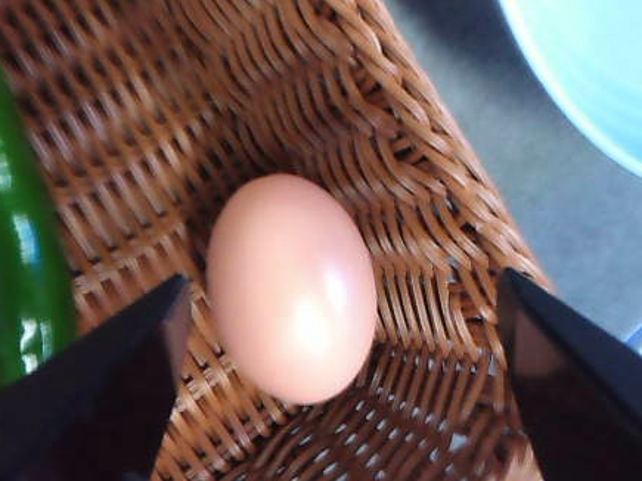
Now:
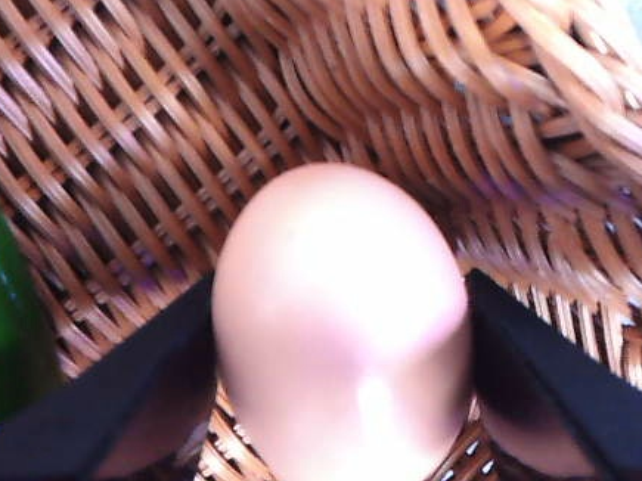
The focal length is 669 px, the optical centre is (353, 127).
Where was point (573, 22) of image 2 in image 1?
[404, 81]
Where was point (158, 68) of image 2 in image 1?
[161, 123]
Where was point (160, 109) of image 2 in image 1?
[158, 151]
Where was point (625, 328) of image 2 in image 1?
[450, 284]
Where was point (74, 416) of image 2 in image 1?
on the gripper
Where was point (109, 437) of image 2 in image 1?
on the gripper
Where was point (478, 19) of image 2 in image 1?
[358, 83]
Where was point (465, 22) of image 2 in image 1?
[351, 85]
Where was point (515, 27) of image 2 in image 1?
[377, 86]
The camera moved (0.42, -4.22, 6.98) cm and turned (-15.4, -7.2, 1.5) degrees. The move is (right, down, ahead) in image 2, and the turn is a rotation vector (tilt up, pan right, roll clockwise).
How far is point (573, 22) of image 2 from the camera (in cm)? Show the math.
Match in image 1: (404, 81)
Lens distortion: small
With the camera's turn undone = (404, 81) rotated by (15.4, 7.2, -1.5) degrees = (492, -113)
Disparity in y = -113 - 22 = -135 px
Pixels from centre = -113 - 127 = -240 px
Depth = (focal length * move down - pixels from centre * move ahead) / disparity = (669 * (-4.22) - (-240) * 6.98) / (-135) = (-2823.18 - (-1675.2)) / (-135) = -1147.98 / (-135) = 8.5 cm
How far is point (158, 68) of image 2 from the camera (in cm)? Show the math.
Match in image 1: (161, 123)
Lens distortion: small
With the camera's turn undone = (161, 123) rotated by (15.4, 7.2, -1.5) degrees = (242, -55)
Disparity in y = -55 - 68 = -123 px
Pixels from centre = -55 - 127 = -182 px
Depth = (focal length * move down - pixels from centre * move ahead) / disparity = (669 * (-4.22) - (-182) * 6.98) / (-123) = (-2823.18 - (-1270.36)) / (-123) = -1552.82 / (-123) = 12.6 cm
